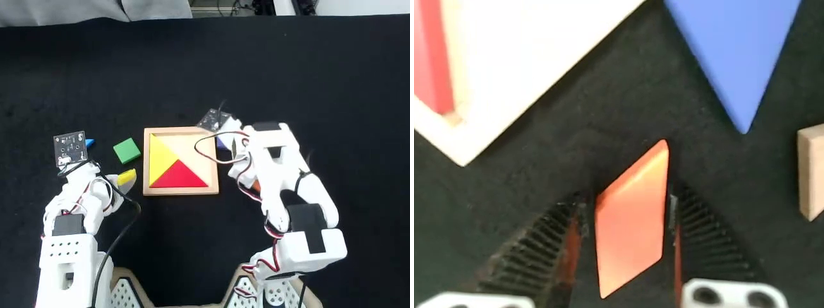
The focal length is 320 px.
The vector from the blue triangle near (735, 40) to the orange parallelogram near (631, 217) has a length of 6.9 cm.
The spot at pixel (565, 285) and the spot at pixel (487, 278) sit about 2.3 cm from each other.
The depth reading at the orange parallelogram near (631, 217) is 12.0 cm.
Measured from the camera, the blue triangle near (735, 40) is 8.8 cm away.
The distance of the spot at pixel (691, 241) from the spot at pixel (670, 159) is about 3.2 cm.
